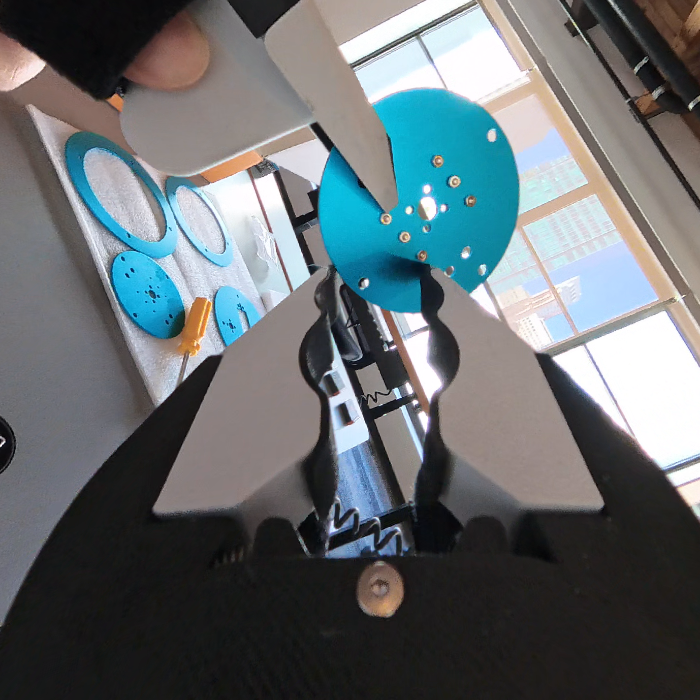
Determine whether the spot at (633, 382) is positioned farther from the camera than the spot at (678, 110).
Yes.
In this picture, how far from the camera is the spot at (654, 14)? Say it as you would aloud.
Two hundred seventy-five centimetres.
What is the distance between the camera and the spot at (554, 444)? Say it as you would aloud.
Seven centimetres.
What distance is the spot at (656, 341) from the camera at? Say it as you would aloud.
Three hundred twenty-two centimetres.
